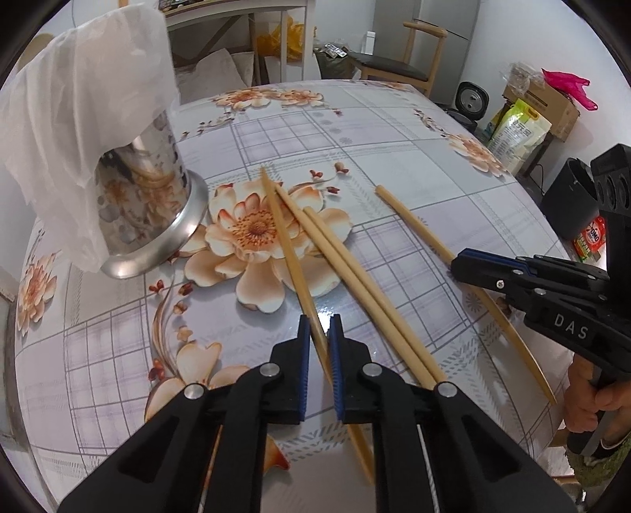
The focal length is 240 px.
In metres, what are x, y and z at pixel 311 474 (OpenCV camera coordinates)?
(-0.002, 0.102, 0.086)

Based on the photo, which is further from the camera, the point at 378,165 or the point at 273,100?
the point at 273,100

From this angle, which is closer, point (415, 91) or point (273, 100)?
point (273, 100)

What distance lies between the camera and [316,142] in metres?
0.224

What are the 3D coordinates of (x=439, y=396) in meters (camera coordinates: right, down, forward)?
(0.040, 0.042, 0.063)

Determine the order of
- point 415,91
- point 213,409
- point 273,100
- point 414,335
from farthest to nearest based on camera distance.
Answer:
point 415,91 > point 273,100 > point 414,335 > point 213,409

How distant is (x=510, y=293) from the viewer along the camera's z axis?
0.103 metres

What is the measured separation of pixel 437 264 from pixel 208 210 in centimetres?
17.3

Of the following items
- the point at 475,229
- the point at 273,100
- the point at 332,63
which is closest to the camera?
the point at 475,229

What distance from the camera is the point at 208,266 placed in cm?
14.5

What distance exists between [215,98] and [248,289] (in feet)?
1.080

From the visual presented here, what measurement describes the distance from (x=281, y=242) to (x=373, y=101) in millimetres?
301

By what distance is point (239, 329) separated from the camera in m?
0.126

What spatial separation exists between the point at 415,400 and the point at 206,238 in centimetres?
15.4

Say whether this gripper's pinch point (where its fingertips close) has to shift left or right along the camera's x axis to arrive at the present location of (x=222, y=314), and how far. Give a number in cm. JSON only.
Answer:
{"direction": "left", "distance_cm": 5.3}

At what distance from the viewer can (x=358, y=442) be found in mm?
95

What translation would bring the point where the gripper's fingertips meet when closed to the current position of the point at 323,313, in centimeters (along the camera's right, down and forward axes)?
(0.4, -0.9, 0.3)

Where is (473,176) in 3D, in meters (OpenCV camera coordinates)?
(0.180, -0.101, 0.220)

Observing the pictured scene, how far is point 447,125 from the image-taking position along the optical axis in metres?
0.291

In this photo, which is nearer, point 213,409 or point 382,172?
point 213,409

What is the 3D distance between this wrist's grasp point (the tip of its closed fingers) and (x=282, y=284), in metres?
0.032

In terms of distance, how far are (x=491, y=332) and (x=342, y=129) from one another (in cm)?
24.7

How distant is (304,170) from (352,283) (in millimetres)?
113

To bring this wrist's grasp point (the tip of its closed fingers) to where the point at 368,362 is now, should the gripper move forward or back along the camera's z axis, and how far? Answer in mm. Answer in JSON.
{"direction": "back", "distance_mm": 46}

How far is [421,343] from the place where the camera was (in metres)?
0.120

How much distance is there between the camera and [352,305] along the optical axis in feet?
0.447

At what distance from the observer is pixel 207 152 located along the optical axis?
0.210 metres
